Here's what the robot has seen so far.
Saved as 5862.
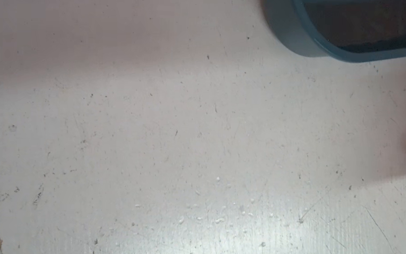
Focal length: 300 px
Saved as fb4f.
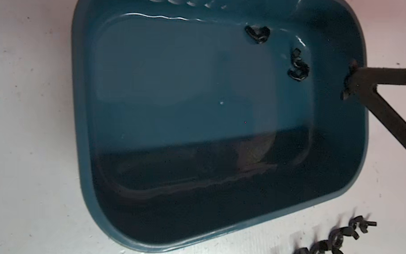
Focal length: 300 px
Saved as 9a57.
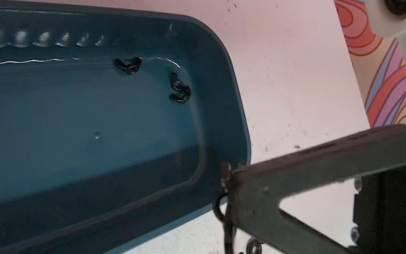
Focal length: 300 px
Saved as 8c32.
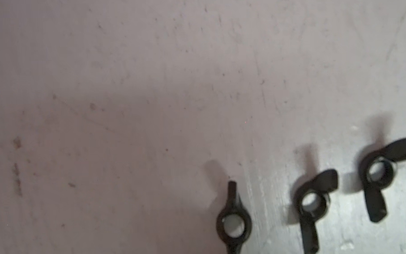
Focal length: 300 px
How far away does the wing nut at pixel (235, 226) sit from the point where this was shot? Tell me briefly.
104 millimetres or so.
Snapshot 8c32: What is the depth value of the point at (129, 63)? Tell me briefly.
Around 96 millimetres.
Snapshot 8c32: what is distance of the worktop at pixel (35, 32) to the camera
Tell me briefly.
95 millimetres, roughly.
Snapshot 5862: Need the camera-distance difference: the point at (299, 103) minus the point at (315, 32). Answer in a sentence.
The point at (299, 103) sits 73 millimetres further back.
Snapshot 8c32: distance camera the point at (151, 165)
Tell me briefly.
Somewhere near 101 millimetres.
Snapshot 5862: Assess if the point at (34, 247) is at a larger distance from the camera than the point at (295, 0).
yes
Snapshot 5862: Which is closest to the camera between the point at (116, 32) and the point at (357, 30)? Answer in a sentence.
The point at (116, 32) is in front.
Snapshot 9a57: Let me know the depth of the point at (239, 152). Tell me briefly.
Looks like 308 millimetres.
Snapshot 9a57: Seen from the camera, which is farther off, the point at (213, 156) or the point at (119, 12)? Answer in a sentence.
I think the point at (213, 156).
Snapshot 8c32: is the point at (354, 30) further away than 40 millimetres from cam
yes
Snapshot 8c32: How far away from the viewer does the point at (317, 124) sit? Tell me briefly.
Around 97 millimetres.
